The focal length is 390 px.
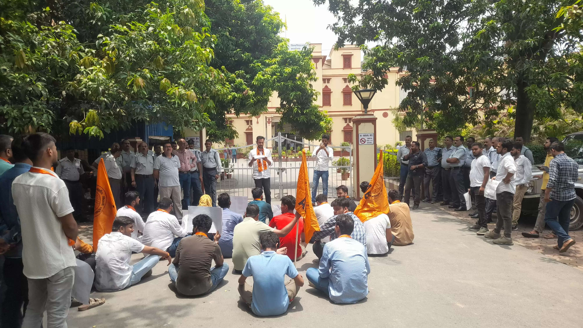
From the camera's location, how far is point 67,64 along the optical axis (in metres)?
7.10

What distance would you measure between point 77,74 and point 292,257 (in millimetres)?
5095

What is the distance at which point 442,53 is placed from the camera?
11406 mm

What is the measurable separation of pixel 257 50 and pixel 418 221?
1017 cm

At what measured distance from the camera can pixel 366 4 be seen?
13352 millimetres

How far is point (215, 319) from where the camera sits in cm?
428

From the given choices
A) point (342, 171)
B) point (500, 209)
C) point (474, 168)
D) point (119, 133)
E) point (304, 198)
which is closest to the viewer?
point (304, 198)

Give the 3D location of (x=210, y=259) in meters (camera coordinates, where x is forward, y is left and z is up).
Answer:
(4.80, 1.00, -1.17)

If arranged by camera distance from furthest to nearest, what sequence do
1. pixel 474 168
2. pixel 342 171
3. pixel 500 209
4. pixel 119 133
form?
1. pixel 342 171
2. pixel 119 133
3. pixel 474 168
4. pixel 500 209

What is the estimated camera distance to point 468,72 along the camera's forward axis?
39.2 ft

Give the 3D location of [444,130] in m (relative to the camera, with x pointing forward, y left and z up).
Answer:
(13.48, -5.27, 1.16)

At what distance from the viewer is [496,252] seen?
6715mm

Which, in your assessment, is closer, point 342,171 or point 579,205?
point 579,205

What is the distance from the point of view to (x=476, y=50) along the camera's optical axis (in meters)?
10.4

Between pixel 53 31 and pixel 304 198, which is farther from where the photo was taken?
pixel 53 31

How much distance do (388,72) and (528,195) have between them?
23.0 feet

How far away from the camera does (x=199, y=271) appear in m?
4.73

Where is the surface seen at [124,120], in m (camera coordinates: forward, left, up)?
(8.05, 3.43, 0.89)

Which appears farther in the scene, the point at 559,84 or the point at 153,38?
the point at 559,84

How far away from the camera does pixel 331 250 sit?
452 cm

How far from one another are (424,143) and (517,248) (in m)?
5.68

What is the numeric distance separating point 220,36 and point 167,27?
292 inches

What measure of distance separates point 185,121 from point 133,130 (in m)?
3.26
